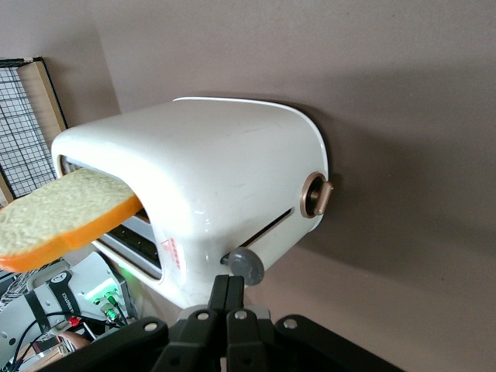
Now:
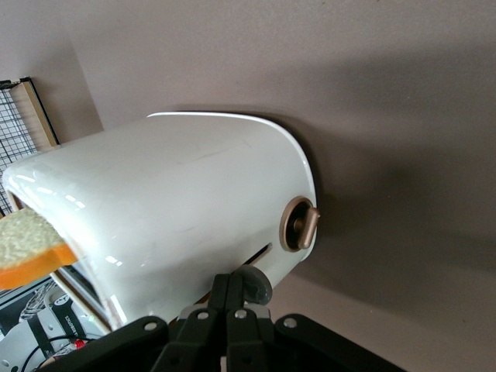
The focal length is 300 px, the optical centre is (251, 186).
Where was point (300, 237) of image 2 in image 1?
[315, 205]
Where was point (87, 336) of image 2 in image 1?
[82, 314]
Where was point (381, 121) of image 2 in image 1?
[388, 112]
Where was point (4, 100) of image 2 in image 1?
[11, 78]
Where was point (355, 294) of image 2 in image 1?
[353, 262]
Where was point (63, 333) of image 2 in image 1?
[60, 309]
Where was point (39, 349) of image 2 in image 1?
[36, 323]
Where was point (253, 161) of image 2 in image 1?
[283, 139]
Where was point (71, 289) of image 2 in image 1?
[109, 247]
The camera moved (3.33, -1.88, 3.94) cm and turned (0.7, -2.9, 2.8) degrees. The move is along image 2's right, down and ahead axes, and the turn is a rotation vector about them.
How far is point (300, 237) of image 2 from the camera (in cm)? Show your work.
In image 1: (315, 205)
Lens distortion: small
With the camera's turn undone = (315, 205) rotated by (-0.7, 2.9, -2.8) degrees = (332, 205)
Shift in x = 332 − 300 = 32 px
Pixels from centre = 332 − 251 = 81 px
Depth = (focal length × move right − pixels from centre × move ahead) ÷ shift = (300 × 3.33 − 81 × 3.94) ÷ 32 = (999 − 319.14) ÷ 32 = 679.86 ÷ 32 = 21.2 cm
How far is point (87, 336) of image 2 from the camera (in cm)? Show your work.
In image 1: (82, 314)
Lens distortion: small
With the camera's turn undone = (82, 314) rotated by (-0.7, 2.9, -2.8) degrees = (107, 323)
Shift in x = 107 − 87 = 20 px
Pixels from centre = 107 − 251 = -144 px
Depth = (focal length × move right − pixels from centre × move ahead) ÷ shift = (300 × 3.33 − (-144) × 3.94) ÷ 20 = (999 − (-567.36)) ÷ 20 = 1566.36 ÷ 20 = 78.3 cm
